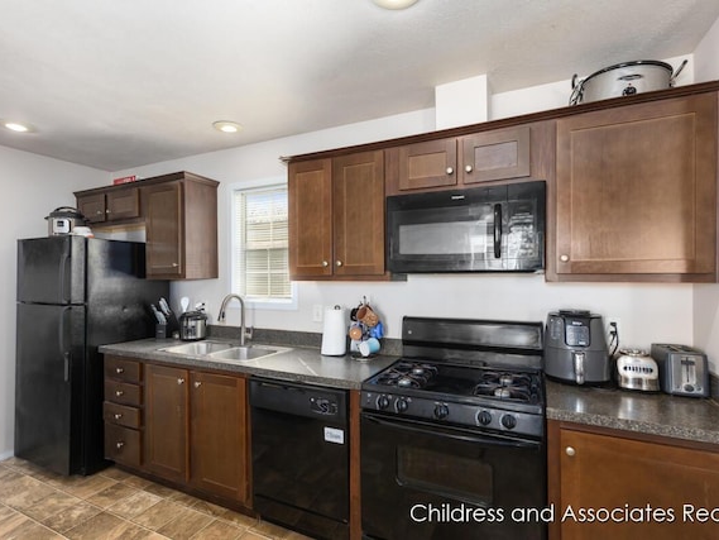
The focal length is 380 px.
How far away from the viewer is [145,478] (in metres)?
2.71

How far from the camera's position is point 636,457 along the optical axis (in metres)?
1.36

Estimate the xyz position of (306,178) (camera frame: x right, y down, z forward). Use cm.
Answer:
(-34, -58, 240)

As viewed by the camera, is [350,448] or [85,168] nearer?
[350,448]

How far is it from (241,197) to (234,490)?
84.2 inches

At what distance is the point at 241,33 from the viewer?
64.9 inches

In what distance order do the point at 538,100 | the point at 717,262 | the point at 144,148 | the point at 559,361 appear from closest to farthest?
1. the point at 717,262
2. the point at 559,361
3. the point at 538,100
4. the point at 144,148

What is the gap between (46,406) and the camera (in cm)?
277

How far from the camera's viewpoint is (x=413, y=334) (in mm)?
2350

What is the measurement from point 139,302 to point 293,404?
188 cm

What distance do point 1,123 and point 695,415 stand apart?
4.17 metres

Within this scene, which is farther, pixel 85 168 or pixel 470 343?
pixel 85 168

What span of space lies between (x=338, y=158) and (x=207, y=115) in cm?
96

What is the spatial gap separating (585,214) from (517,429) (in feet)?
3.24

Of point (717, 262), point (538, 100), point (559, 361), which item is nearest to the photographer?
point (717, 262)

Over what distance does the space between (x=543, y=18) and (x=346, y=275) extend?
5.07 feet

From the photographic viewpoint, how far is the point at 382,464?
5.80 ft

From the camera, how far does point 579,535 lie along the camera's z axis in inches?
56.6

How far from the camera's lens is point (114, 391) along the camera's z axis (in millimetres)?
2729

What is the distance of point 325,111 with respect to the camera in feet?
8.06

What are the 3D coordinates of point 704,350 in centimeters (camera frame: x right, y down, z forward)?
(155, 36, 170)

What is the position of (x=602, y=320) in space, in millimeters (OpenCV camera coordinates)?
(1191, 248, 1849)

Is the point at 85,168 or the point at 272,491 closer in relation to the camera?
the point at 272,491
